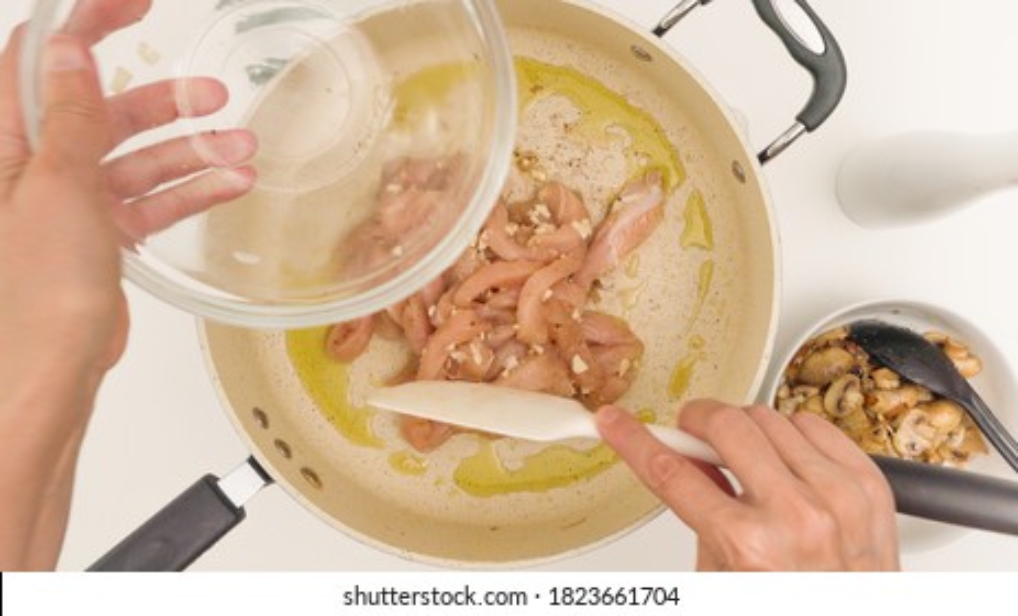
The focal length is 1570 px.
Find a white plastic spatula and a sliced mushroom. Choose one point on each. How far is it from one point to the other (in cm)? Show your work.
White plastic spatula: pixel (517, 412), depth ≈ 76.1 cm
Sliced mushroom: pixel (825, 366), depth ≈ 82.1 cm
Offset across the image ≈ 16.3 cm
Depth offset = 82.1 - 76.1 = 6.0 cm
Total distance = √(offset across the image² + depth offset²) = √(16.3² + 6.0²) = 17.4 cm
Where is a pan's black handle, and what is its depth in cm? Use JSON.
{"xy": [187, 524], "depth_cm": 75.4}
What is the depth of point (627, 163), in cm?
86.7
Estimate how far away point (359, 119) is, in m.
0.779
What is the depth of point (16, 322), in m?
0.665
